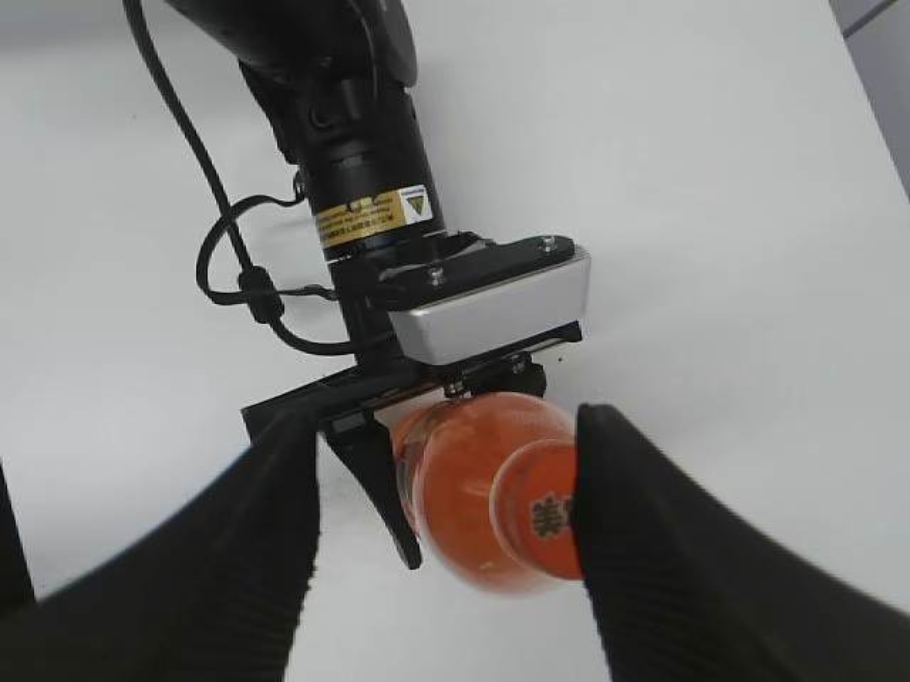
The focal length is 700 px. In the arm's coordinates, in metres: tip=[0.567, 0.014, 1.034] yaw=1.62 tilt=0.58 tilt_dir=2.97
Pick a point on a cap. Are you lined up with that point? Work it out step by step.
Cap: pixel (535, 496)
Going straight down, the gripper lands at: (393, 440)
Offset right in the picture ≈ 0.022 m
Offset up in the picture ≈ -0.009 m
Picture right, in the arm's axes = (cos(yaw), sin(yaw)) = (cos(1.62), sin(1.62)) = (-0.049, 0.999)
Picture up, in the arm's axes = (-sin(yaw), cos(yaw)) = (-0.999, -0.049)
Move = offset right × picture right + offset up × picture up = 0.022 × (-0.049, 0.999) + (-0.009) × (-0.999, -0.049) = (0.008, 0.022) m
Goal = tip + move = (0.567, 0.014) + (0.008, 0.022) = (0.575, 0.036) m
Distance to move = √(0.008² + 0.022²) = 0.023 m
Lined up (within 0.02 m)? 0.023 ≥ 0.02, so no
